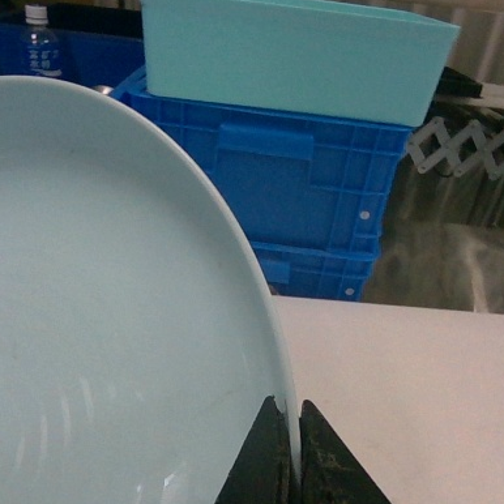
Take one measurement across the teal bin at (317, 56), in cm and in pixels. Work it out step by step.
Physical span ≈ 30.5 cm
Endpoints: (143, 35), (440, 72)
Span in pixels = √((440 − 143)² + (72 − 35)²) = 299 px
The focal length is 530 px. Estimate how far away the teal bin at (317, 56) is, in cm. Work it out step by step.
Depth = focal length × physical span / span in pixels = 530 × 30.5 / 299 = 54.1 cm
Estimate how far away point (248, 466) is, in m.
0.08
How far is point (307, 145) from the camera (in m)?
0.57
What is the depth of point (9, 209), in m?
0.14
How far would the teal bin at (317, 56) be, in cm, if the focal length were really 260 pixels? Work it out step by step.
Depth = focal length × physical span / span in pixels = 260 × 30.5 / 299 = 26.5 cm
